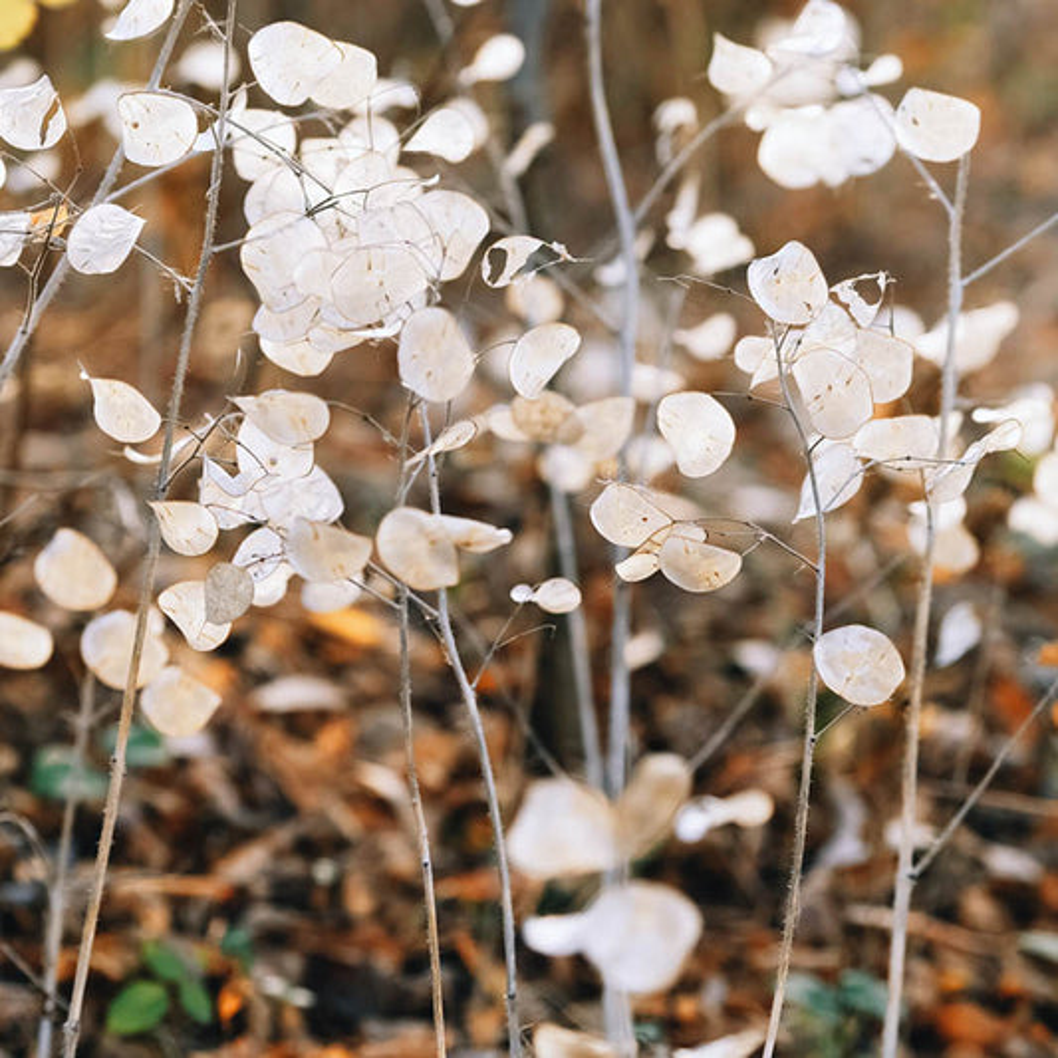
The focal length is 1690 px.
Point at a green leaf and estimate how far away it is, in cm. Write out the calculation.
Pixel: (66, 775)
Edges: (32, 765), (106, 791)
Size in the image = √((106 − 32)² + (791 − 765)²) = 78 px
Actual size ≈ 4.3 cm
Depth = focal length × actual size / size in the image = 1690 × 4.3 / 78 = 93.2 cm
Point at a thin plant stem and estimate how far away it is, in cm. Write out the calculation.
Pixel: (151, 572)
Edges: (72, 1057), (231, 0)
Size in the image = √((231 − 72)² + (1057 − 0)²) = 1069 px
Actual size ≈ 38.3 cm
Depth = focal length × actual size / size in the image = 1690 × 38.3 / 1069 = 60.5 cm
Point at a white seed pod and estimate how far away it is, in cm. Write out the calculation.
Pixel: (640, 935)
Edges: (596, 967), (689, 902)
Size in the image = √((689 − 596)² + (967 − 902)²) = 113 px
Actual size ≈ 3.1 cm
Depth = focal length × actual size / size in the image = 1690 × 3.1 / 113 = 46.4 cm
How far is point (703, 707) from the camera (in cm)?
118.4
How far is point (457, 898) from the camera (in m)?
0.979
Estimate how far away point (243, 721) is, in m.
1.095
